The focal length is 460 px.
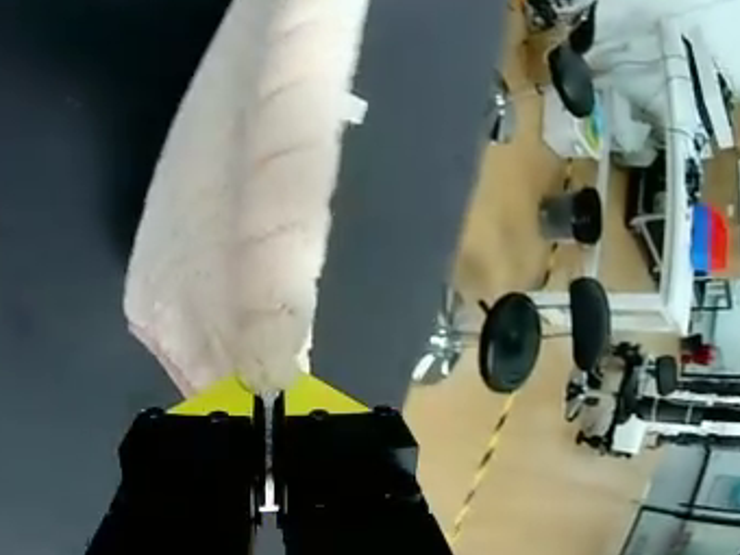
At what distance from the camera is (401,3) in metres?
0.530

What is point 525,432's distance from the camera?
78.59 inches

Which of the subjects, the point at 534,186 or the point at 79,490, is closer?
the point at 79,490

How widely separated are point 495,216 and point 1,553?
1.754 m

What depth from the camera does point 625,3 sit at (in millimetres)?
1747

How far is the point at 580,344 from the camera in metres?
1.295

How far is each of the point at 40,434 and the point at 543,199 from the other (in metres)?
2.015

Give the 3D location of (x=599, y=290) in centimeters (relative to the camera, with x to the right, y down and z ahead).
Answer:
(67.7, 5.9, 122.8)

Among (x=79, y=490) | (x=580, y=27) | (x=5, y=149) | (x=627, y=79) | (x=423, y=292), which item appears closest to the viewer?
(x=5, y=149)

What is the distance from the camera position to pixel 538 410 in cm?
205.7

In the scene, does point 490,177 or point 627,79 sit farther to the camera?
point 627,79

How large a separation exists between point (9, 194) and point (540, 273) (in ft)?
6.448

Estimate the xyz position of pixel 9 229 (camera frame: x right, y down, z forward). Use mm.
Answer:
(-281, -29, 279)

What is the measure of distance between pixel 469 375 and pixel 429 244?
128.0 centimetres

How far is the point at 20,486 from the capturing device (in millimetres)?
282

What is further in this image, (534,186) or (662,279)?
(534,186)

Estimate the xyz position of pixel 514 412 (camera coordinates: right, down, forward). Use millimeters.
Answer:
(662, 608, 1929)

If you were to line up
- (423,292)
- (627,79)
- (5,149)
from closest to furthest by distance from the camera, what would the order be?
1. (5,149)
2. (423,292)
3. (627,79)

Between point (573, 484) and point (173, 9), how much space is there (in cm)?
291.6

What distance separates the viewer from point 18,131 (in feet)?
0.911

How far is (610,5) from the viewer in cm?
180.4

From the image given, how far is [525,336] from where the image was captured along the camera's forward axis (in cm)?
132.9

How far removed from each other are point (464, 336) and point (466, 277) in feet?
0.707
